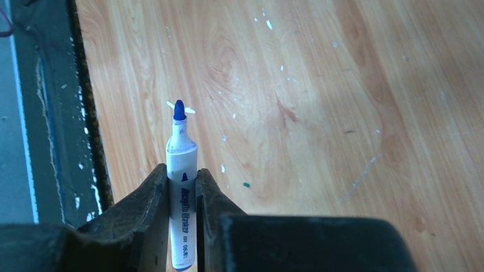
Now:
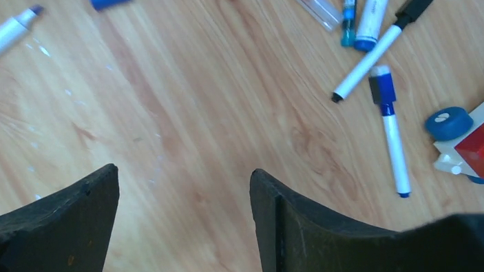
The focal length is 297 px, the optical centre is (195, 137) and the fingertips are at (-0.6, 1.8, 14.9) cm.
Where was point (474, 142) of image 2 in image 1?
out of view
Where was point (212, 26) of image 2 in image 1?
out of view
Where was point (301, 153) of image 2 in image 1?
out of view
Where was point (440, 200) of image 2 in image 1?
out of view
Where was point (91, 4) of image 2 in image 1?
out of view
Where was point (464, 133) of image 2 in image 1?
out of view
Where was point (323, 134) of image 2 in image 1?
out of view
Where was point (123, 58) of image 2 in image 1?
[356, 35]
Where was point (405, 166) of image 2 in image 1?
out of view
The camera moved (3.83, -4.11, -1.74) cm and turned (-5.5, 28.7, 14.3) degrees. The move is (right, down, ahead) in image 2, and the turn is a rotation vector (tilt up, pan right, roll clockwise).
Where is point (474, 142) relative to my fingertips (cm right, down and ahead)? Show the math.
Match in image 1: out of view, so can't triangulate
Depth ~ 21.0 cm
Right of the camera ~ 20.1 cm
Down from the camera ~ 0.4 cm
Offset = (right, down, depth) - fingertips = (20.1, 0.4, 21.0) - (-0.6, 1.8, 14.9) = (20.7, -1.4, 6.1) cm
Between the fingers? no
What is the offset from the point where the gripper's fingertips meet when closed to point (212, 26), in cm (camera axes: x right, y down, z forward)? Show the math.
Match in image 1: out of view, so can't triangulate
Depth ~ 23.6 cm
Right of the camera = (x - centre x) * depth / focal length = (212 - 195) * 23.6 / 297 = 1.4 cm
Down from the camera = (y - centre y) * depth / focal length = (26 - 137) * 23.6 / 297 = -8.8 cm
Offset = (right, down, depth) - fingertips = (1.4, -8.8, 23.6) - (-0.6, 1.8, 14.9) = (2.0, -10.6, 8.7) cm
Between the fingers? no
